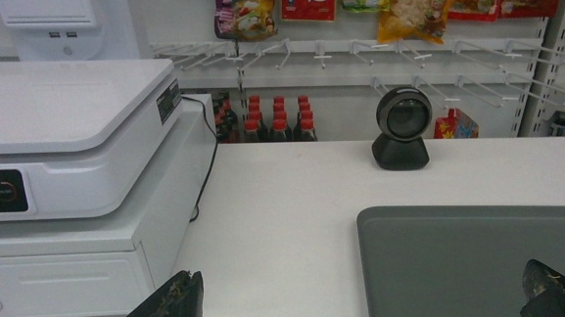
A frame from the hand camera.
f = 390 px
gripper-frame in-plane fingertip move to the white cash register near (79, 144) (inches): 7.8 left; 2.2 down
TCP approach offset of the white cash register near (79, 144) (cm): 20.9
